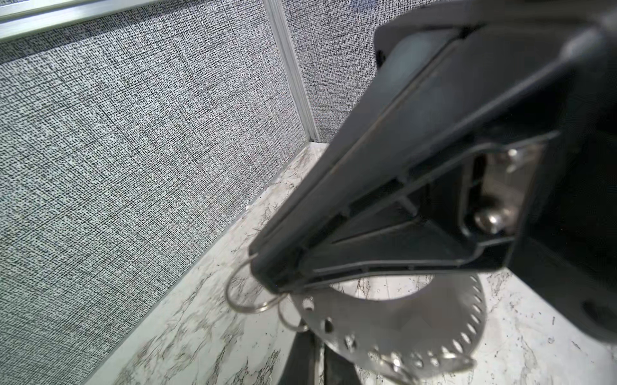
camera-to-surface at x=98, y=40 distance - 38 cm.
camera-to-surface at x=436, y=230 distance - 8 cm.
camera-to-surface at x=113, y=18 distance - 38 cm.
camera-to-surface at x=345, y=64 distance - 63 cm.
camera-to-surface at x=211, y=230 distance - 61 cm.
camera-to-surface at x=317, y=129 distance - 86 cm.
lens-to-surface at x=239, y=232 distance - 58 cm.
